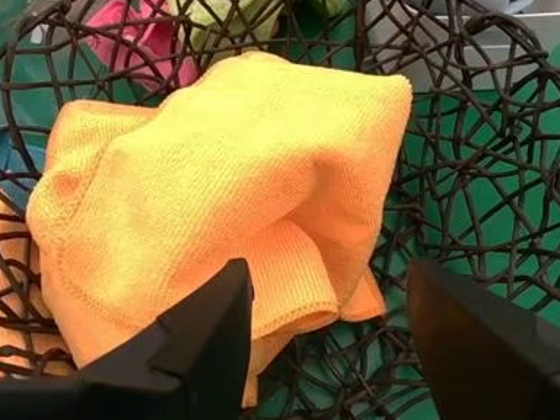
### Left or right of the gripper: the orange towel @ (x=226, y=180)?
left

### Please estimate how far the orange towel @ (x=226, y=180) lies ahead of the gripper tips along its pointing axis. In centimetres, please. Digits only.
8

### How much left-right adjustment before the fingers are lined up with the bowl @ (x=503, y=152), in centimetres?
12 right

